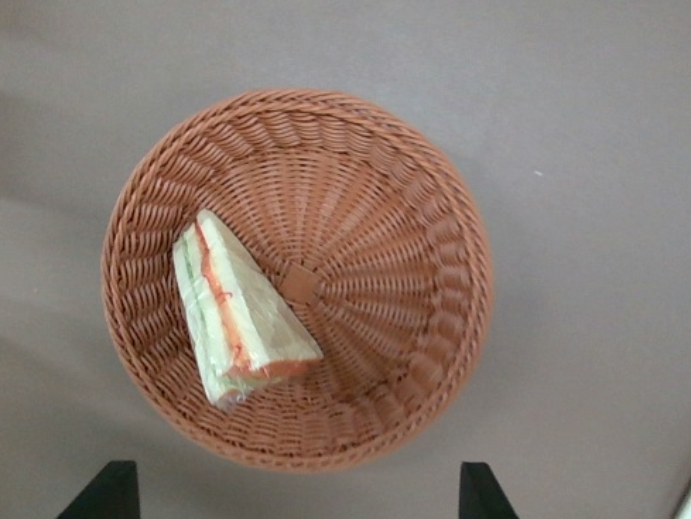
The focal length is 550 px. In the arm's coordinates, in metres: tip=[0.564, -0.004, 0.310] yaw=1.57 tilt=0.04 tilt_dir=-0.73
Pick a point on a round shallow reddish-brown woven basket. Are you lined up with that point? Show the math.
Round shallow reddish-brown woven basket: at (361, 222)
Going straight down, the gripper lands at: (337, 290)
Error right in the image ≈ 0.019 m
Error up in the image ≈ 0.054 m
Image right, in the arm's axes = (cos(yaw), sin(yaw)) = (cos(1.57), sin(1.57)) = (0.001, 1.000)
Image up, in the arm's axes = (-sin(yaw), cos(yaw)) = (-1.000, 0.001)
Move = error right × image right + error up × image up = 0.019 × (0.001, 1.000) + 0.054 × (-1.000, 0.001) = (-0.054, 0.019) m
Goal = tip + move = (0.564, -0.004) + (-0.054, 0.019) = (0.510, 0.015) m
Length of the move = √((-0.054)² + 0.019²) = 0.057 m
Lined up (within 0.02 m)? 0.057 ≥ 0.02, so no
